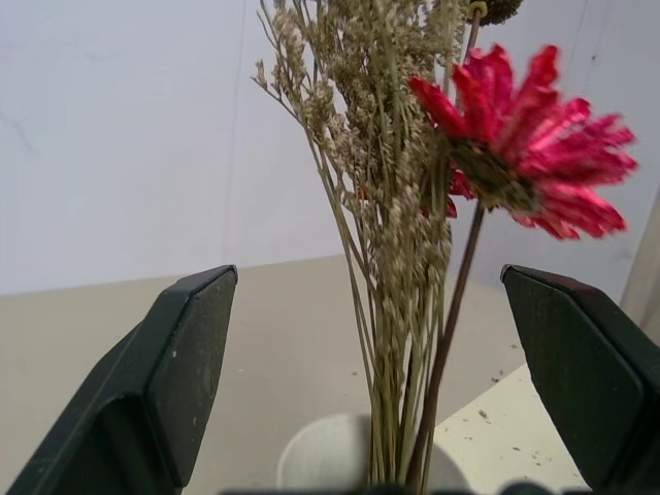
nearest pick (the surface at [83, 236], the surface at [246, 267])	the surface at [83, 236]
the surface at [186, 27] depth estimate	48 cm
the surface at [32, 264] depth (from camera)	45 cm
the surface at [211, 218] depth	58 cm
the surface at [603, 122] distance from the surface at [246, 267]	60 cm
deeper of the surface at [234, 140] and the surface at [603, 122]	the surface at [234, 140]
